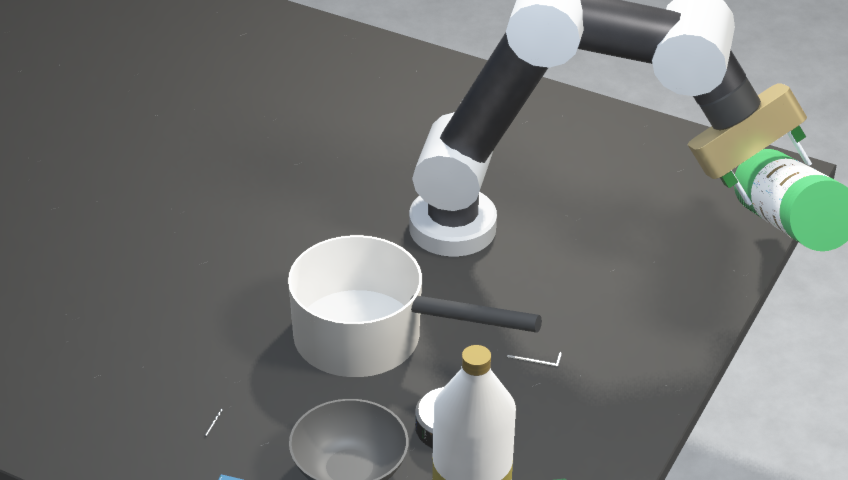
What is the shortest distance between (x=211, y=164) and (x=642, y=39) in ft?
2.340

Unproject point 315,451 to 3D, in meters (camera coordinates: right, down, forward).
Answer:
(-0.131, 0.256, 2.165)

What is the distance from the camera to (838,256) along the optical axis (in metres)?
3.411

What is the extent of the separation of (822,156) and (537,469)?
66.80 inches

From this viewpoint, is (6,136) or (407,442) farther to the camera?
(6,136)

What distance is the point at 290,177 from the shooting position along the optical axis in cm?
259.0

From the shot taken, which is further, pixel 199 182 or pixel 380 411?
pixel 199 182

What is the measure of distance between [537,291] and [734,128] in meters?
0.349

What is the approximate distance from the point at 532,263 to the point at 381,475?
0.446 m

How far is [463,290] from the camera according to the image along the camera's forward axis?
2406 millimetres

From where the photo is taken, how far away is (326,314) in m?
2.361

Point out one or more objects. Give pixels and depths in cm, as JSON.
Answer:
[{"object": "pot", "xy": [370, 294], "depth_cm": 239.2}]

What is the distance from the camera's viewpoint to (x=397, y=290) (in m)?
2.372

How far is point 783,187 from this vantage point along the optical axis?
7.267 feet

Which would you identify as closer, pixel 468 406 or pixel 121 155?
pixel 468 406

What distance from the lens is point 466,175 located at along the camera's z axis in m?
2.369

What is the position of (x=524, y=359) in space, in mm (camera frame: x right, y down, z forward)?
(129, 154, 2302)

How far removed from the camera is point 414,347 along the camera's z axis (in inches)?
91.10
